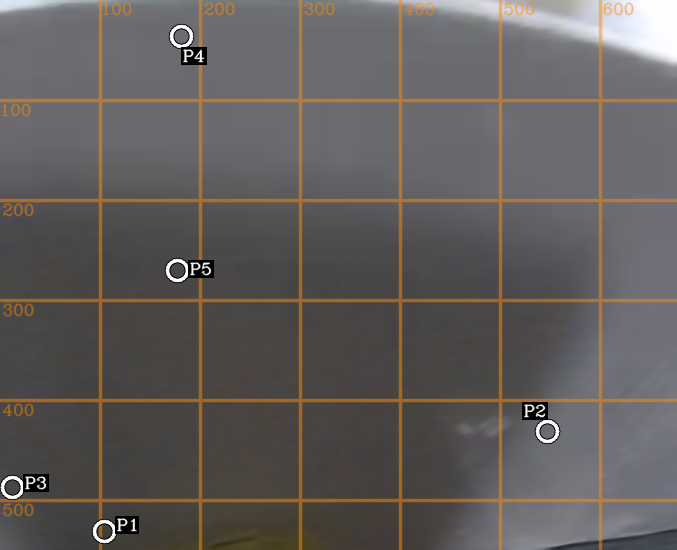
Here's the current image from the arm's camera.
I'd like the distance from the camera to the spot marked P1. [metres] I'd say 0.096 m.
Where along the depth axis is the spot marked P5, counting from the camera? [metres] Around 0.059 m.
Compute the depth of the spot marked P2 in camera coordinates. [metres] Roughly 0.094 m from the viewpoint.
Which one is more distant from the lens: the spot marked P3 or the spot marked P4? the spot marked P3
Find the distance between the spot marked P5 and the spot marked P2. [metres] It's about 0.063 m.
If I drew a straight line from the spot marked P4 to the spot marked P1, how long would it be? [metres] Around 0.084 m, point to point.
